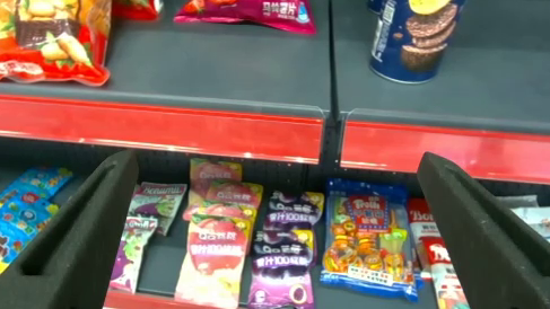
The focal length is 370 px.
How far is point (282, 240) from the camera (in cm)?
69.8
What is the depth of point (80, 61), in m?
0.355
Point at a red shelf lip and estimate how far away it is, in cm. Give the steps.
Pixel: (221, 133)
Edge pixels: (104, 145), (107, 103)
Span in the image = √((107 − 104)² + (145 − 103)²) = 42 px
Physical span ≈ 4.0 cm
Distance from the camera = focal length × physical span ÷ span in the image = 370 × 4.0 ÷ 42 = 35.2 cm
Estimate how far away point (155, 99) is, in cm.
34.1
